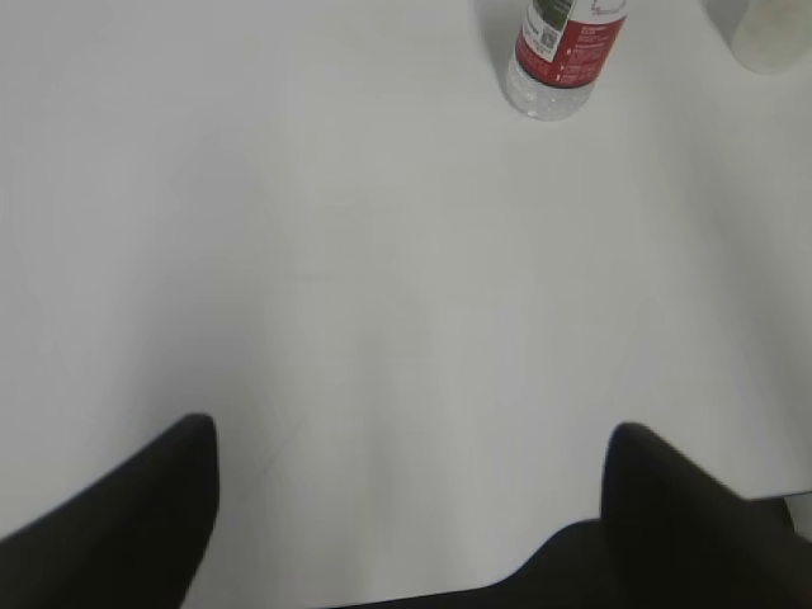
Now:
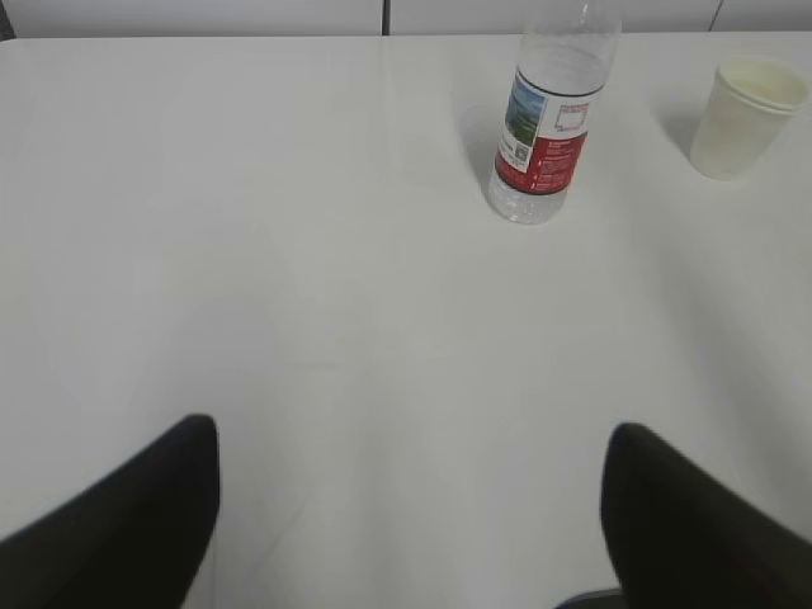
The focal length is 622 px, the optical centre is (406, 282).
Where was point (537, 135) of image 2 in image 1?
[569, 18]
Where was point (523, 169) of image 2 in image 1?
[548, 57]
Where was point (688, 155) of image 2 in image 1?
[730, 45]
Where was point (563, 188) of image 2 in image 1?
[591, 81]
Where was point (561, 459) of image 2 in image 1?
[567, 382]
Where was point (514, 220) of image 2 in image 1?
[532, 115]
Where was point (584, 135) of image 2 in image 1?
[622, 20]
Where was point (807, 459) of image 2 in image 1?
out of view
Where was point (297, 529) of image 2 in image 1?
[292, 447]
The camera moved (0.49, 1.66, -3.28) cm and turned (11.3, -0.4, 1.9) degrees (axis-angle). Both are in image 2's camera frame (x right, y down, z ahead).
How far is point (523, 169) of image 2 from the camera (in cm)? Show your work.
Match in image 1: (548, 57)
Lens distortion: small
With the camera's turn undone = (548, 57) rotated by (-11.3, 0.4, -1.9) degrees = (540, 183)
Parallax in x = 540 − 523 = 17 px
Pixels from centre = 540 − 406 = 134 px
Depth = (focal length × move right − pixels from centre × move ahead) ÷ parallax = (622 × 0.49 − 134 × (-3.28)) ÷ 17 = (304.78 − (-439.52)) ÷ 17 = 744.3 ÷ 17 = 43.8 cm
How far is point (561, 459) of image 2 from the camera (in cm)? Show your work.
Match in image 1: (567, 382)
Lens distortion: small
With the camera's turn undone = (567, 382) rotated by (-11.3, 0.4, -1.9) degrees = (586, 508)
Parallax in y = 508 − 459 = 49 px
Pixels from centre = 508 − 282 = 226 px
Depth = (focal length × move down − pixels from centre × move ahead) ÷ parallax = (622 × 1.66 − 226 × (-3.28)) ÷ 49 = (1032.52 − (-741.28)) ÷ 49 = 1773.8 ÷ 49 = 36.2 cm
